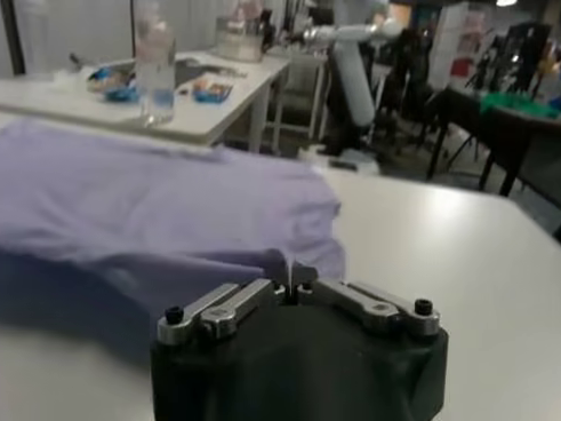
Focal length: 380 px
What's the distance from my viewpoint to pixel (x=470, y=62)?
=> Roughly 473.9 cm
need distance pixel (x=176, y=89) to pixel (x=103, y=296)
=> Roughly 95.2 cm
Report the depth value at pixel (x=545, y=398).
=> Roughly 28.1 cm
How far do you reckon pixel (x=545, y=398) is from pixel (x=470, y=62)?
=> Roughly 539.1 cm
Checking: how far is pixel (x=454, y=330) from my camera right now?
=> Roughly 34.0 cm
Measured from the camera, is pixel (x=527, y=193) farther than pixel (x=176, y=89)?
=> Yep
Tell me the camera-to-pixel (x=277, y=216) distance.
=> Roughly 49.1 cm
